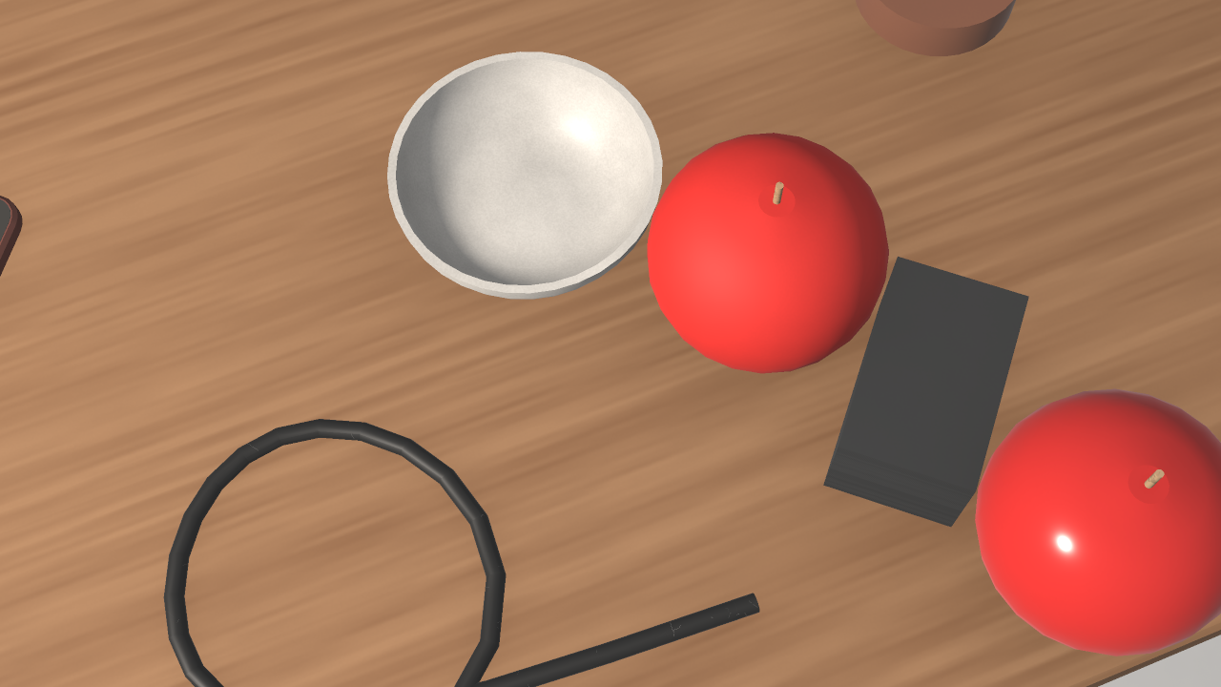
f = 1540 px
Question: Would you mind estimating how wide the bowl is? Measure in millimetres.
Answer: 97 mm

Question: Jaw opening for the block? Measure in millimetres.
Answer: 46 mm

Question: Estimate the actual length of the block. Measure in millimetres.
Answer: 81 mm

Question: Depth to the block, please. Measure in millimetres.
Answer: 502 mm

